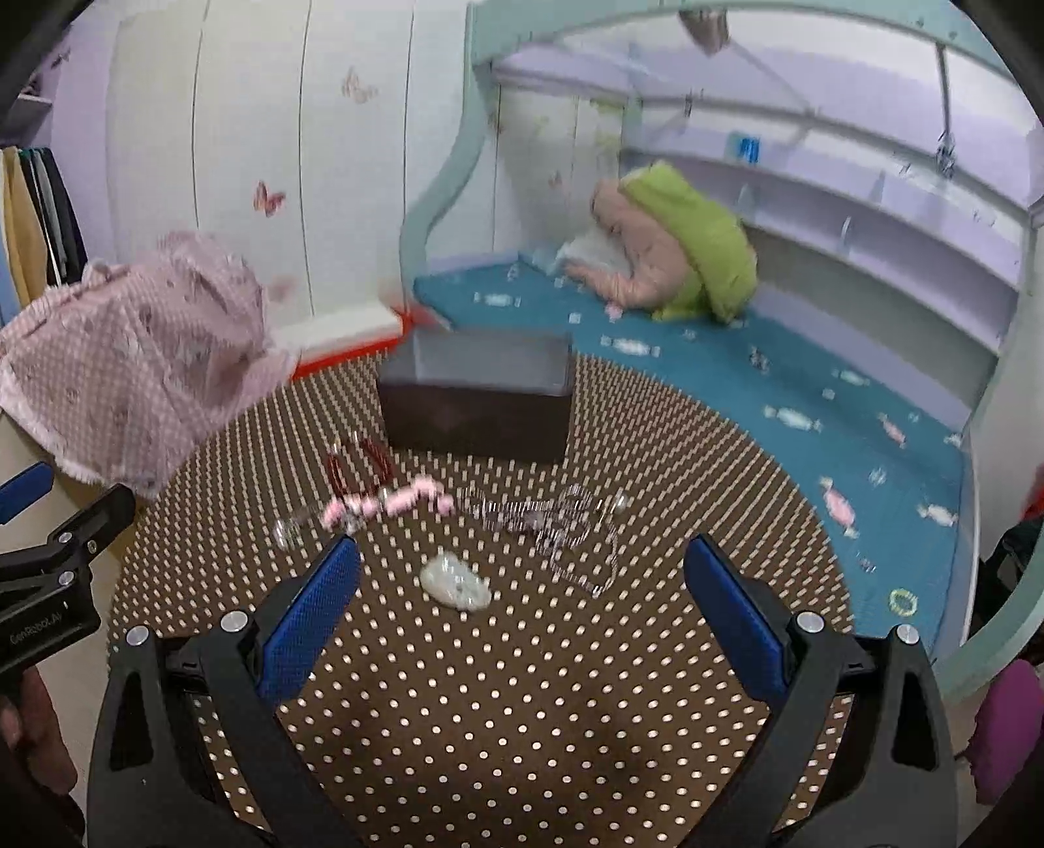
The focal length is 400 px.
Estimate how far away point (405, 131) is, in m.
1.156
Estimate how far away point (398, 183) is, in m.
1.271
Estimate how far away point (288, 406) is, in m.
0.362
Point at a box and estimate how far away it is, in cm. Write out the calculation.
Position in the image: (483, 393)
Opposite edges: (377, 383), (572, 401)
Size in the image = √((572 − 377)² + (401 − 383)²) = 196 px
Real size ≈ 13.9 cm
Distance = focal length × real size / size in the image = 400 × 13.9 / 196 = 28.4 cm
